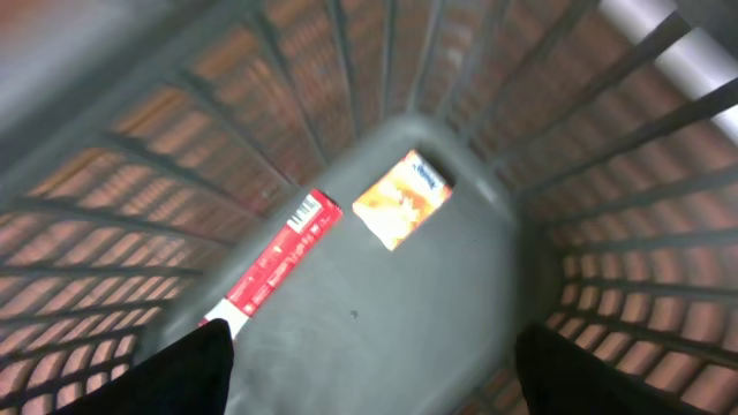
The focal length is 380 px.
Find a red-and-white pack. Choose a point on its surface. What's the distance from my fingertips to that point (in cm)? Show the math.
Where the fingertips would meet: at (368, 340), depth ≈ 9.5 cm
Red-and-white pack: at (318, 213), depth ≈ 34.3 cm
Ahead = object depth − fingertip depth = 34.3 − 9.5 = 24.8 cm
Right of the fingertips ≈ -4.8 cm
Down from the fingertips ≈ -2.8 cm
Distance = √(ahead² + right² + down²) = √(24.8² + (-4.8)² + (-2.8)²) = 25.4 cm
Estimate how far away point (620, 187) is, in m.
0.223
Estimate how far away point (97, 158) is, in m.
0.145
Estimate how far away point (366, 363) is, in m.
0.332
